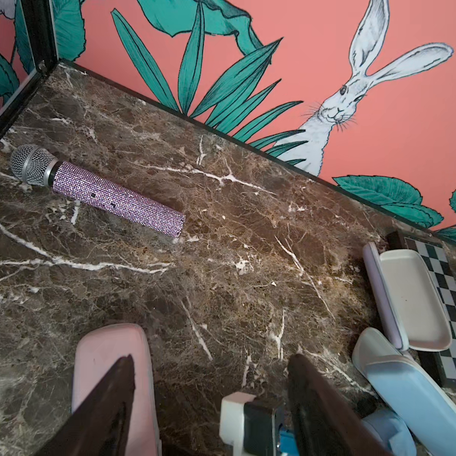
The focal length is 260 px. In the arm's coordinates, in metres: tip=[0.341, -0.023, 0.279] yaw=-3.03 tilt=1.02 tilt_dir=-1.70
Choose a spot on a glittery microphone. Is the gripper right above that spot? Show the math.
Glittery microphone: at (38, 168)
Where the gripper would land: (130, 371)
Gap right in the picture ≈ -0.150 m
Gap up in the picture ≈ 0.214 m
Picture right, in the arm's axes = (cos(yaw), sin(yaw)) = (cos(-3.03), sin(-3.03)) = (-0.994, -0.111)
Picture up, in the arm's axes = (-sin(yaw), cos(yaw)) = (0.111, -0.994)
Move = gap right * picture right + gap up * picture up = -0.150 * (-0.994, -0.111) + 0.214 * (0.111, -0.994) = (0.173, -0.196) m
New position = tip + move = (0.341, -0.023) + (0.173, -0.196) = (0.514, -0.219) m
Length of the move = sqrt(0.173^2 + (-0.196)^2) = 0.261 m
Lined up (within 0.02 m)? 0.261 >= 0.02, so no
